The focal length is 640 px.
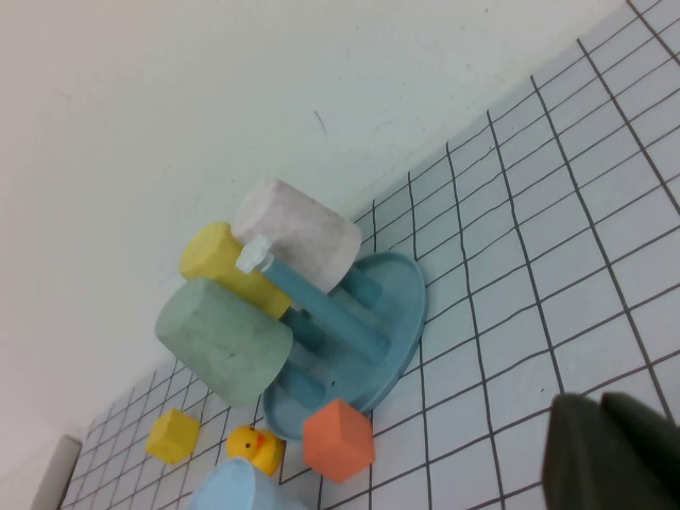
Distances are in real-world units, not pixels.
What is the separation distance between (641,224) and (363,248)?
0.245 meters

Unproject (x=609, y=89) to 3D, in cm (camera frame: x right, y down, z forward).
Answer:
(19.2, -12.0, 44.8)

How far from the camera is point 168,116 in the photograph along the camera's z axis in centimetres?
57.1

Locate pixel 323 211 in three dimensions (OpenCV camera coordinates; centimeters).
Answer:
(-0.5, -3.6, 45.4)

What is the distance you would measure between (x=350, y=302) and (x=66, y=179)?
30.8cm

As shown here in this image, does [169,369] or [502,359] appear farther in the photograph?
[169,369]

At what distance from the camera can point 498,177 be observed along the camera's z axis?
0.477m

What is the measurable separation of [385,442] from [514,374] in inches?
3.73

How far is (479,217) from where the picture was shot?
46.6 centimetres

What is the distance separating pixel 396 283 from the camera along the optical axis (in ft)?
1.587

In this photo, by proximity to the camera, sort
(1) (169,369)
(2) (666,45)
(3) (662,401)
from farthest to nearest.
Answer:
1. (1) (169,369)
2. (2) (666,45)
3. (3) (662,401)

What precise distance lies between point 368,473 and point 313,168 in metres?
0.292

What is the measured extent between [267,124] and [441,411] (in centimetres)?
30.7

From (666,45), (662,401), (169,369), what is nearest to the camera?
(662,401)

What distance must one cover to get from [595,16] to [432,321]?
277 millimetres

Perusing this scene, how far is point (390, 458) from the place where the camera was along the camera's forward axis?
15.40 inches

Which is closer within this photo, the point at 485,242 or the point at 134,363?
the point at 485,242

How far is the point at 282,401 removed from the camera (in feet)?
1.619

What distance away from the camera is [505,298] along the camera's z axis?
15.77 inches

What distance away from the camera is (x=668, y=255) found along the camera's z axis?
0.335 m

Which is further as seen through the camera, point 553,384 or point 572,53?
point 572,53

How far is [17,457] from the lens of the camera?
2.889 feet

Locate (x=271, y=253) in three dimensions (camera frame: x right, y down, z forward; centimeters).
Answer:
(-3.8, -0.6, 41.2)
